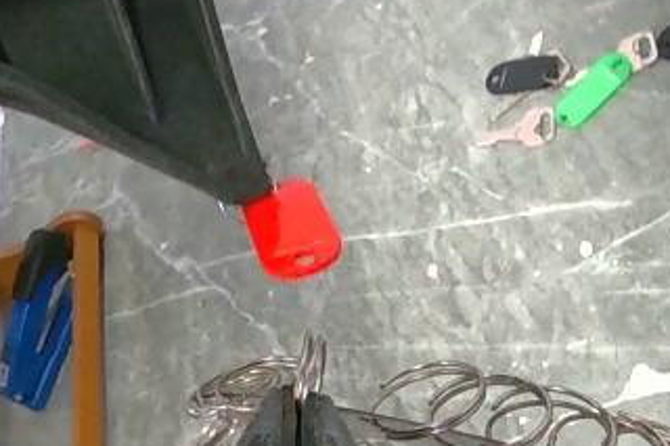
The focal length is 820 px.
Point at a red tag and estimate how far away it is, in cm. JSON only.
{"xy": [294, 233], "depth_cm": 22.1}
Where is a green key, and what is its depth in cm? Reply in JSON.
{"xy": [610, 72], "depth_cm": 45.3}
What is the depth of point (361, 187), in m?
0.554
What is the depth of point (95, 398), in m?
0.655
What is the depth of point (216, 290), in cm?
61.8
